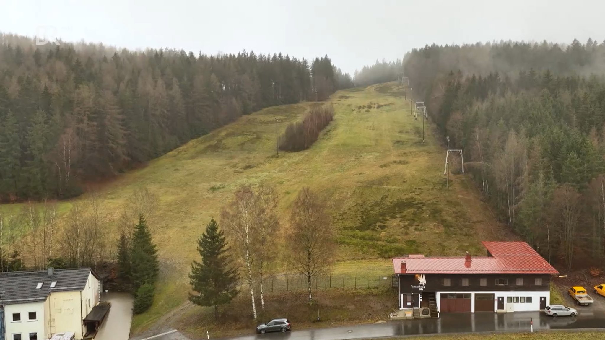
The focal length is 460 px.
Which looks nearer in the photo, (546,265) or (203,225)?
(546,265)

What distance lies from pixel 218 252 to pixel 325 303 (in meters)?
11.1

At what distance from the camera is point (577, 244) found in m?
50.6

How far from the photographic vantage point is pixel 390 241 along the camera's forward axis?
59750 millimetres

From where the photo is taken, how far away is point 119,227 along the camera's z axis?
60312 millimetres

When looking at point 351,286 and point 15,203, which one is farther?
point 15,203

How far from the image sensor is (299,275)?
50.9 meters

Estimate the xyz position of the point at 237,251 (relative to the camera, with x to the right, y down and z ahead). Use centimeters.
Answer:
(-624, 789, 4491)

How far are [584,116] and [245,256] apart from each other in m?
61.1

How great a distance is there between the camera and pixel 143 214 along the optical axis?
6156 cm

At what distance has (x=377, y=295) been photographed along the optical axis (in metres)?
44.5

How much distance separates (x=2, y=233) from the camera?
5847cm

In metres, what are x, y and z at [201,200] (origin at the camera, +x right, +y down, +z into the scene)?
(-16.76, 5.10, 77.12)

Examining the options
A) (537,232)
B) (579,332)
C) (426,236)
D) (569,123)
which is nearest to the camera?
(579,332)

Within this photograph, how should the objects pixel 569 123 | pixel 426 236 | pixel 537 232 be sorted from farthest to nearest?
1. pixel 569 123
2. pixel 426 236
3. pixel 537 232

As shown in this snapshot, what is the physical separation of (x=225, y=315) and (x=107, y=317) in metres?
13.4

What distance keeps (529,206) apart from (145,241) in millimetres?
42956

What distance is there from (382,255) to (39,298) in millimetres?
36513

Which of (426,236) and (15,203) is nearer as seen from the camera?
(426,236)

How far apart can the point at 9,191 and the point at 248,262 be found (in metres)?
54.7

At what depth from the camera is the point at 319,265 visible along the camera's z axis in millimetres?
42719

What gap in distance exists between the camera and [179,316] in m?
44.0

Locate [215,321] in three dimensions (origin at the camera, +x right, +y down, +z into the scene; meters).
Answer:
(-7.86, 13.67, 41.97)
